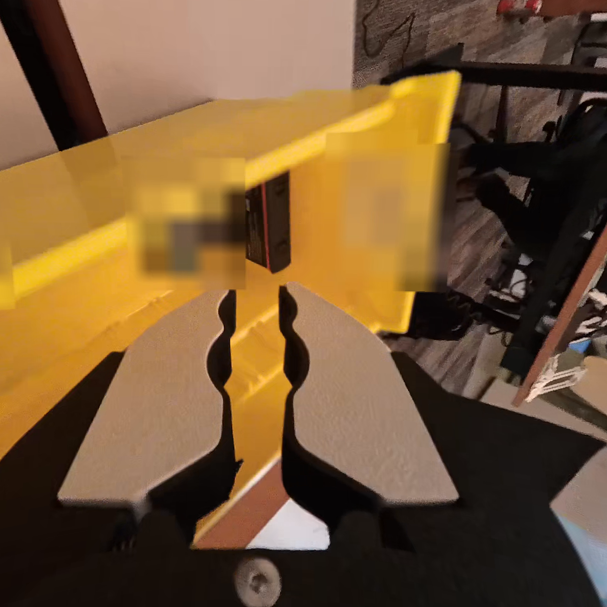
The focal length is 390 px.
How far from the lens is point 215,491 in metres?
0.071

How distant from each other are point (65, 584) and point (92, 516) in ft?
0.039

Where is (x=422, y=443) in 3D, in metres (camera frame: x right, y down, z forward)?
(0.022, 0.026, 0.075)

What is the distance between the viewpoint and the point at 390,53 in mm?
1405

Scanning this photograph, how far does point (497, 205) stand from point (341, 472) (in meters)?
2.197

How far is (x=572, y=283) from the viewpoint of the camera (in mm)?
1444

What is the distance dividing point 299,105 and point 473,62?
1.668m

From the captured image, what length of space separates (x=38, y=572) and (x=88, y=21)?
0.158 metres

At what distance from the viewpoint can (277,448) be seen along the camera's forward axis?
13.8 cm

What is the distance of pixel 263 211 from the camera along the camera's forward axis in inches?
6.79

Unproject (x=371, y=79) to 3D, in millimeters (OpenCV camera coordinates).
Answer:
(219, -765, 1387)

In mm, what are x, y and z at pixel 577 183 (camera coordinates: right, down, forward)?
(1051, -462, 1671)

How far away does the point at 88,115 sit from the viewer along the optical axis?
13.6 cm

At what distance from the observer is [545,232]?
1.807m

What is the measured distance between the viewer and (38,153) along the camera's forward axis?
128 mm

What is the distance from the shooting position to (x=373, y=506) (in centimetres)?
6.4
